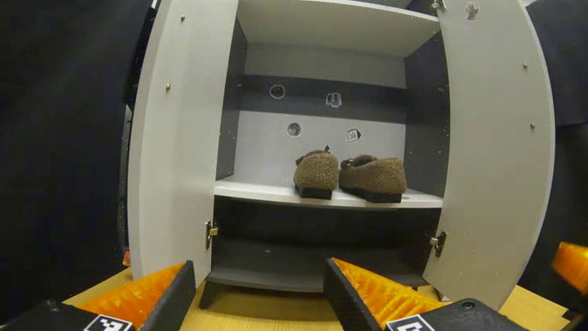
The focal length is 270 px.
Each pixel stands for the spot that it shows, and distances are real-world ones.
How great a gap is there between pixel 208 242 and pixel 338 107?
21.65 inches

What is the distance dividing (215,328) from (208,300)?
3.61 inches

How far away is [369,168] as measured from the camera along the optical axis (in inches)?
17.64

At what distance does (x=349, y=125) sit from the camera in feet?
2.51

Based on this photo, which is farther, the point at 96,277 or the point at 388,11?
the point at 96,277

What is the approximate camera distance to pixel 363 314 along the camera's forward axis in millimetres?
95

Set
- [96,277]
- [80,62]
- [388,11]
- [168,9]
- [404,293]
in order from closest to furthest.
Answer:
1. [404,293]
2. [168,9]
3. [388,11]
4. [80,62]
5. [96,277]

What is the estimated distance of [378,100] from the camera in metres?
0.76

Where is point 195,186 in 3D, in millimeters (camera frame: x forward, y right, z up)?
(364, -141, -36)

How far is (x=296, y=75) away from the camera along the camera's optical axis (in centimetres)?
74.6

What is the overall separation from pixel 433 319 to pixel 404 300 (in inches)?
1.02

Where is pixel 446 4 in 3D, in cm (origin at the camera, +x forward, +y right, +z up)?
(40.3, 34.5, 37.6)

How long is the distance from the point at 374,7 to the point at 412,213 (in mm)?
564

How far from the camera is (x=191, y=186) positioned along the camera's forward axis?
1.137ft

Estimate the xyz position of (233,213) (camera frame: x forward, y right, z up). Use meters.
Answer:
(0.713, -0.163, -0.151)

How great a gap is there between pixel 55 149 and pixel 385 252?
1.08 m

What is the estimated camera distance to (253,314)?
0.51 metres

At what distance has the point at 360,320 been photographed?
0.10 meters

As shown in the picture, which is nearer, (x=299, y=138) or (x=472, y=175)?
(x=472, y=175)

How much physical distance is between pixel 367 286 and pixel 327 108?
2.268 feet

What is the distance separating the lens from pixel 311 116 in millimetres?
759

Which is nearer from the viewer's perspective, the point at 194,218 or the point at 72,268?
the point at 194,218

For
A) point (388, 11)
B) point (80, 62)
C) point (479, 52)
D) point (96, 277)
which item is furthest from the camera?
point (96, 277)
